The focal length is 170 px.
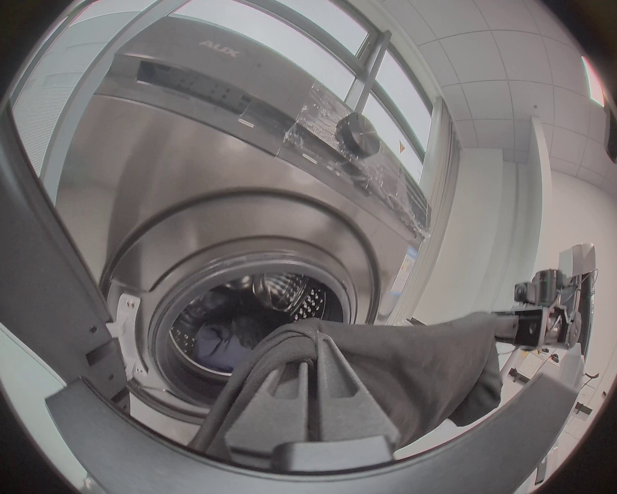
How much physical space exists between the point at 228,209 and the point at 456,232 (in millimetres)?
2760

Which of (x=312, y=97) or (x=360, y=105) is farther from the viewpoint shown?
(x=360, y=105)

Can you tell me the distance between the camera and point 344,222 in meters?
0.22

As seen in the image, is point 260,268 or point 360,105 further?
point 360,105

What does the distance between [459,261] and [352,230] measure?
2.52m

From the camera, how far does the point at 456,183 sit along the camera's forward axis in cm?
193.4

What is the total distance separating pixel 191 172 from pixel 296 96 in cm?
12.7

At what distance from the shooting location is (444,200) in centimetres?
171.7

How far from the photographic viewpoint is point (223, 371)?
278 mm

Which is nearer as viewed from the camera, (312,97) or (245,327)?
(312,97)

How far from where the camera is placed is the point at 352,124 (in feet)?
0.53

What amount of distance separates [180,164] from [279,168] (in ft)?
0.30

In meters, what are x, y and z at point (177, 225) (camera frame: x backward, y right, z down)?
(-0.128, -0.119, -0.019)

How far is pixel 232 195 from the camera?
145 mm

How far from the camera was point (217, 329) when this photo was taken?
1.194ft

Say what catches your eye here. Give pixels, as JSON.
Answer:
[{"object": "cloth", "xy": [411, 366]}]

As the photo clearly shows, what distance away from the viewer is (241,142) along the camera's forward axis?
130 millimetres

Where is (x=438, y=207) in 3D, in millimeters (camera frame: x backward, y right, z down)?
(-1612, 1516, -451)
